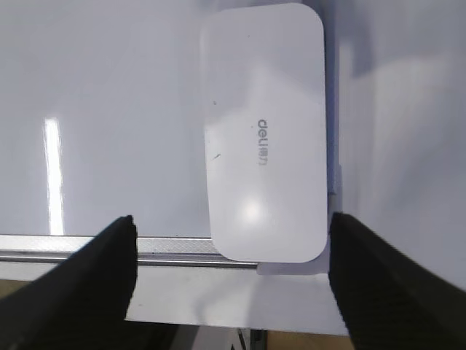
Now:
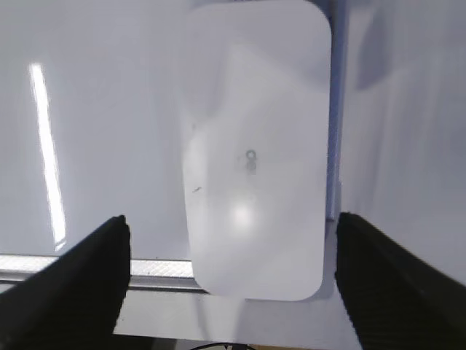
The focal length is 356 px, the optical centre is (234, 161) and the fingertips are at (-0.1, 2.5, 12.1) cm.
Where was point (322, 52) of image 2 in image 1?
[316, 46]
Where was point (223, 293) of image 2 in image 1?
[240, 253]
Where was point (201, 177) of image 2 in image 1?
[220, 147]
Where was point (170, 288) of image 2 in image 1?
[189, 261]
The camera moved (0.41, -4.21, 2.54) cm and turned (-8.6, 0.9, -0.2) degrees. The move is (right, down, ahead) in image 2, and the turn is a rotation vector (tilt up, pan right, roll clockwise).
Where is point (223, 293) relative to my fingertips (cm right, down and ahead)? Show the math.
Same point in image 1: (240, 253)
Lens distortion: small
With the camera's turn undone = (240, 253) rotated by (8.6, -0.9, 0.2) degrees = (234, 198)
Parallax in y = 198 − 293 = -95 px
Pixels from centre = 198 − 161 = 37 px
Depth = (focal length × move down − pixels from centre × move ahead) / parallax = (356 × (-4.21) − 37 × 2.54) / (-95) = (-1498.76 − 93.98) / (-95) = -1592.74 / (-95) = 16.8 cm
Right of the camera = (x − centre x) × depth / focal length = (223 − 234) × 16.8 / 356 = -0.5 cm
Down from the camera = (y − centre y) × depth / focal length = (293 − 161) × 16.8 / 356 = 6.2 cm
From the fingertips = (right, down, depth) − fingertips = (-0.5, 6.2, 16.8) − (-0.1, 2.5, 12.1) = (-0.4, 3.7, 4.7) cm
Would the fingertips close on that exact spot? no
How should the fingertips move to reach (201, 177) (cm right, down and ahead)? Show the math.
Same point in image 1: (220, 147)
Lens distortion: small
With the camera's turn undone = (220, 147) rotated by (8.6, -0.9, 0.2) degrees = (214, 93)
Parallax in y = 93 − 177 = -84 px
Pixels from centre = 93 − 161 = -68 px
Depth = (focal length × move down − pixels from centre × move ahead) / parallax = (356 × (-4.21) − (-68) × 2.54) / (-84) = (-1498.76 − (-172.72)) / (-84) = -1326.04 / (-84) = 15.8 cm
Right of the camera = (x − centre x) × depth / focal length = (201 − 234) × 15.8 / 356 = -1.5 cm
Down from the camera = (y − centre y) × depth / focal length = (177 − 161) × 15.8 / 356 = 0.7 cm
From the fingertips = (right, down, depth) − fingertips = (-1.5, 0.7, 15.8) − (-0.1, 2.5, 12.1) = (-1.4, -1.8, 3.7) cm
Would the fingertips close on that exact spot? no
